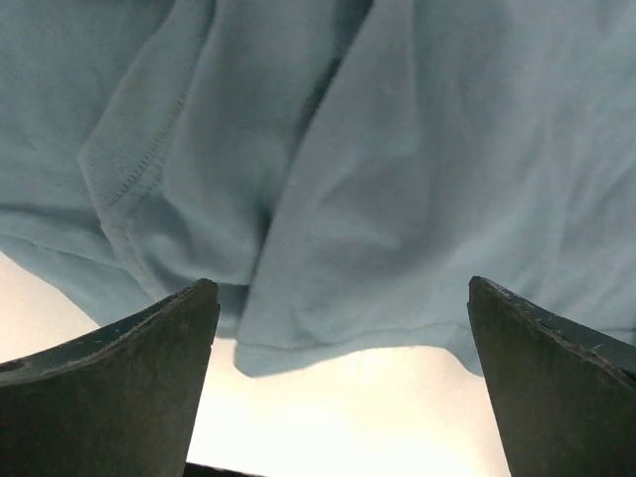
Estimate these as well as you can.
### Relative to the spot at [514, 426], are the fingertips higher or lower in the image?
higher

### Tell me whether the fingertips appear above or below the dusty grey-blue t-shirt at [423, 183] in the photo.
below

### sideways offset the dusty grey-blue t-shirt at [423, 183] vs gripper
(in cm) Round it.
3 cm right

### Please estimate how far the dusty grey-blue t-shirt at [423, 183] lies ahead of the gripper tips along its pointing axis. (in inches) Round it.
2 in

